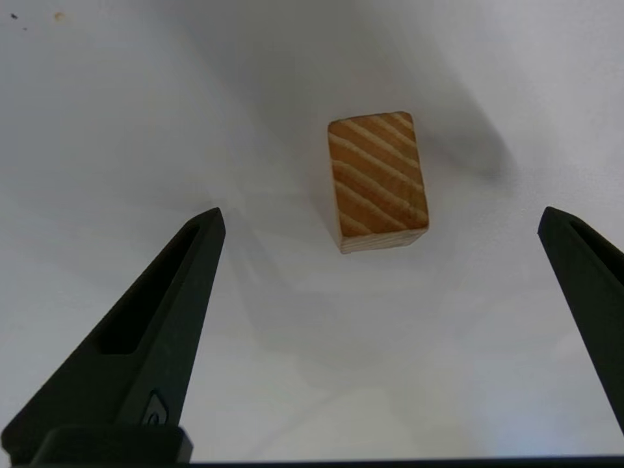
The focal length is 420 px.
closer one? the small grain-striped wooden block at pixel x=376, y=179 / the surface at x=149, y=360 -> surface at x=149, y=360
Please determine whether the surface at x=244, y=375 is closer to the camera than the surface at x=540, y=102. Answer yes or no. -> No
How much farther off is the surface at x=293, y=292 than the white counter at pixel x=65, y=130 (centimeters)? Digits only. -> 3.8
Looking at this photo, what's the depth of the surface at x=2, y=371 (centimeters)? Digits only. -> 17.3
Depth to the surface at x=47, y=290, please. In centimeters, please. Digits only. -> 15.2
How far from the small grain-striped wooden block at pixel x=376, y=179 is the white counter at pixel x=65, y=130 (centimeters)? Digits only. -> 8.6
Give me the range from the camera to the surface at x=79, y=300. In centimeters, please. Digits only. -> 15.5
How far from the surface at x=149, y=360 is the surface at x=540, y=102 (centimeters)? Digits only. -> 12.5
